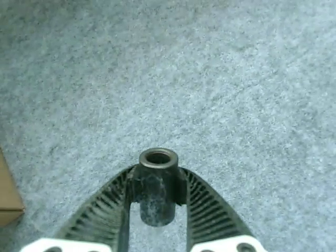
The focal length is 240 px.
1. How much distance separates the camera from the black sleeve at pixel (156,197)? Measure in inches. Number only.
4.4
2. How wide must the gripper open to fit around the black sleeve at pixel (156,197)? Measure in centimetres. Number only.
2.6
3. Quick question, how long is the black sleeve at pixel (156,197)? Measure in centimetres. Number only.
4.0
